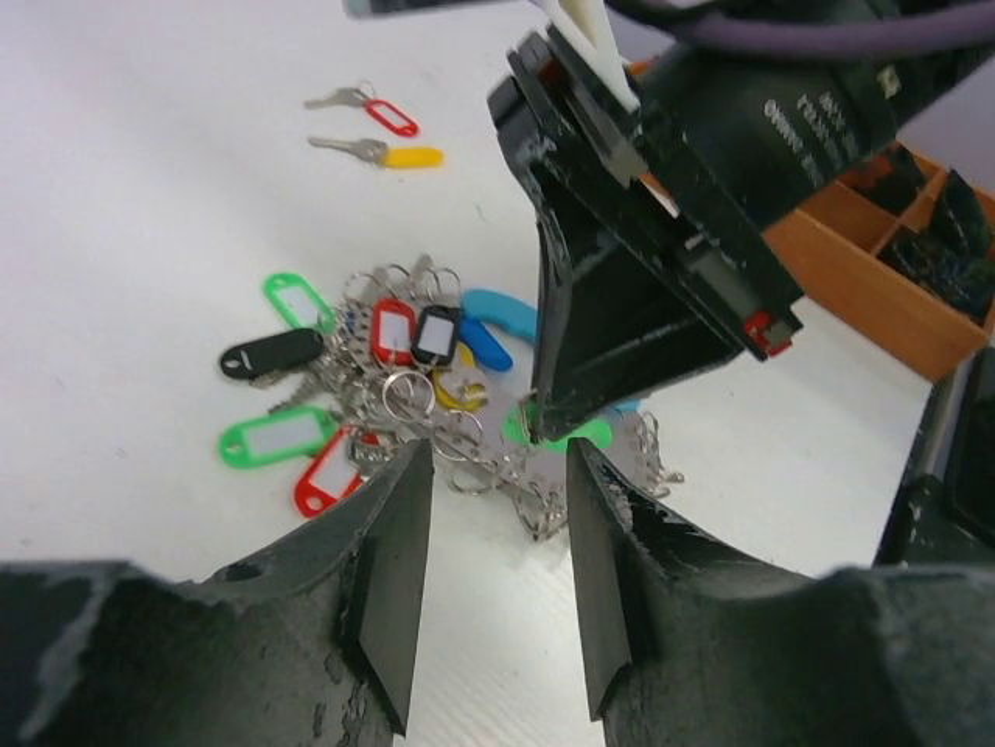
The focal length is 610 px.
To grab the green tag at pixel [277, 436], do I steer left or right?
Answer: Left
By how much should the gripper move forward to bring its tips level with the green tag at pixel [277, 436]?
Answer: ~6.6 cm
